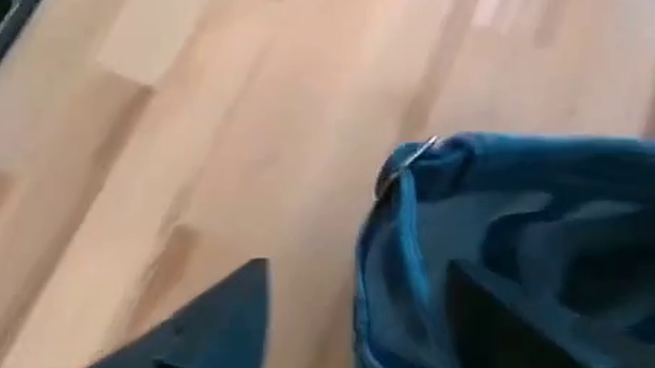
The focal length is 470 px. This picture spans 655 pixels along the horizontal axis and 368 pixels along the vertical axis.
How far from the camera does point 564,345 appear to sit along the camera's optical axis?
0.215 feet

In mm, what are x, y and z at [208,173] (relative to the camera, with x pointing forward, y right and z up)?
(223, -57, 5)

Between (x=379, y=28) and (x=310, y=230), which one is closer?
(x=310, y=230)

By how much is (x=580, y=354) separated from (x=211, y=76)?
214mm

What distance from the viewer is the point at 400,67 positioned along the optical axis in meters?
0.23

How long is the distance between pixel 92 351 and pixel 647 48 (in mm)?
289

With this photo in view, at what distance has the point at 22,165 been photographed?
234 millimetres

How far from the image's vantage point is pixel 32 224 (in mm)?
223

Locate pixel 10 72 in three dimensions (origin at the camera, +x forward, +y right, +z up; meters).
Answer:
(0.252, -0.172, 0.061)

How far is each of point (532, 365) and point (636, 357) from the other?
0.01 m

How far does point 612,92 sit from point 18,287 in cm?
28.9

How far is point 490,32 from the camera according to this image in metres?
0.23

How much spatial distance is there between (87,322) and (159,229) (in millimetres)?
51

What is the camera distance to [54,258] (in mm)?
217

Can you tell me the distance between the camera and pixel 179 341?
2.56 inches

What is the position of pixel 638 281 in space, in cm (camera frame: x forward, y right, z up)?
(18.0, 11.9, -3.7)

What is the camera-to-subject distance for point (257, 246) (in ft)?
0.69

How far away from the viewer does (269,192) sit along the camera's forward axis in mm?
218

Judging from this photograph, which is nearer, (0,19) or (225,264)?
(225,264)

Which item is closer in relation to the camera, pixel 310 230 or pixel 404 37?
pixel 310 230

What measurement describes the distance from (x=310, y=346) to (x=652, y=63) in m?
0.20
